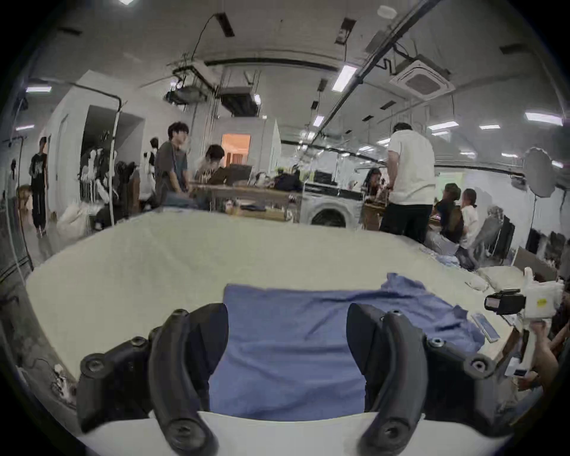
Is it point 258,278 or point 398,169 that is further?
point 398,169

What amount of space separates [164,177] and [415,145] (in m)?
2.315

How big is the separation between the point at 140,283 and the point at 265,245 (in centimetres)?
48.7

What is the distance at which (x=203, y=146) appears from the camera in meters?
5.099

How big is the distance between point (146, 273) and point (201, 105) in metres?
6.712

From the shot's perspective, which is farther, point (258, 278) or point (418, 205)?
point (418, 205)

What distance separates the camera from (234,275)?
1.491 feet

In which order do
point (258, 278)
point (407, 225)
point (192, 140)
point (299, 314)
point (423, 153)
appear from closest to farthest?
point (299, 314) → point (258, 278) → point (423, 153) → point (407, 225) → point (192, 140)

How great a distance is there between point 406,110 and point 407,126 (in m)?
5.607

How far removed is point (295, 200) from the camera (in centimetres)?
153.5

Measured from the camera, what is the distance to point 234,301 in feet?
1.158

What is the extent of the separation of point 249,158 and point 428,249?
6.162m

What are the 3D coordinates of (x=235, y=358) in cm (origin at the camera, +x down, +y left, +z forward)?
(21.4, 8.2, 21.8)

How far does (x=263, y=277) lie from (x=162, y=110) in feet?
19.309

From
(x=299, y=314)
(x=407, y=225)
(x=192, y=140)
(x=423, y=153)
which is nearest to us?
(x=299, y=314)

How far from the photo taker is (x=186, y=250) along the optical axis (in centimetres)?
53.2

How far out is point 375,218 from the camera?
1.543m

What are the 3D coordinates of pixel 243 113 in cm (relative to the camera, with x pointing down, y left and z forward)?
(-422.6, 154.9, 518.8)

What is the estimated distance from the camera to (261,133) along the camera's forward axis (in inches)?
221.79

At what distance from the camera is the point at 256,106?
4909 millimetres

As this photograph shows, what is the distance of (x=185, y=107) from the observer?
14.490 ft

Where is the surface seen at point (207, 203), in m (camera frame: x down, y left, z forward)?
(-0.264, 0.808, 1.632)

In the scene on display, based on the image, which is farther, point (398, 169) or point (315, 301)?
point (398, 169)
